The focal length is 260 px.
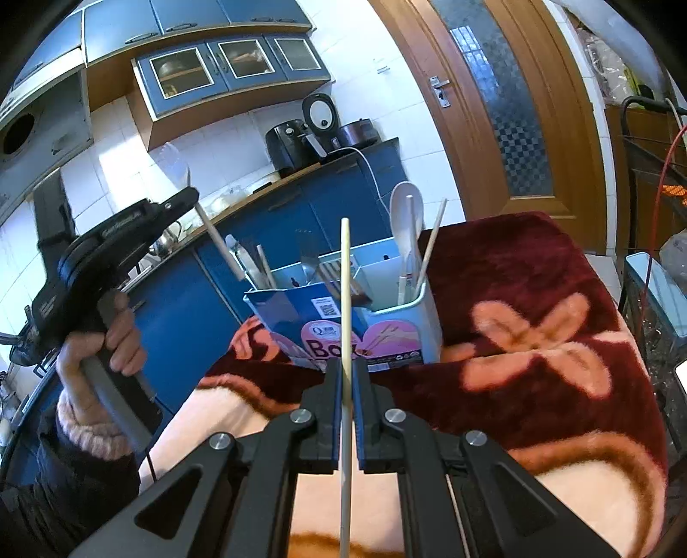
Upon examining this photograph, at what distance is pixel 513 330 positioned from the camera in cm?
23.4

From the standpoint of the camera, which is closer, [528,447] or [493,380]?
[528,447]

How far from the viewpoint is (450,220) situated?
4.781 ft

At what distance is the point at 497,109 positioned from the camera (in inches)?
33.44

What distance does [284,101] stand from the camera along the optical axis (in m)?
1.29

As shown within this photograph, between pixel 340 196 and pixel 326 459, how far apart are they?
1.12 meters

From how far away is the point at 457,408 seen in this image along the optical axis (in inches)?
7.27

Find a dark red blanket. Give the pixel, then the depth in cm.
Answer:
[537,292], 23.8 cm

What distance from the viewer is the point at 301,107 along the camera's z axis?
4.602 ft

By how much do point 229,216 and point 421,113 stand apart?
3.715 feet

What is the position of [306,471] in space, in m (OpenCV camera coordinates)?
(-0.011, 0.051, 0.066)

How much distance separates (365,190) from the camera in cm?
117.7

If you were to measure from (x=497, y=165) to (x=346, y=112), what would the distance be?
955mm

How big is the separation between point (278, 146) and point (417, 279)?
119.5cm

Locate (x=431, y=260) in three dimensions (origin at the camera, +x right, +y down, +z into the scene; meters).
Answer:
(0.137, -0.059, 0.395)

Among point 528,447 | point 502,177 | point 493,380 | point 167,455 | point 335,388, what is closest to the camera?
point 335,388

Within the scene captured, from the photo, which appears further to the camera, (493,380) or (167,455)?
(167,455)

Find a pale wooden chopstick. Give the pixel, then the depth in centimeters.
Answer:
[346,301], 13.3 centimeters

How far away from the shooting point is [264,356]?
404mm
